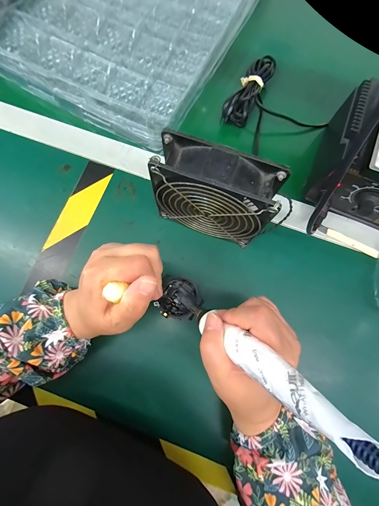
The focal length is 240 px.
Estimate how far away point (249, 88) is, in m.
0.338
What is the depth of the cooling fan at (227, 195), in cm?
25.7
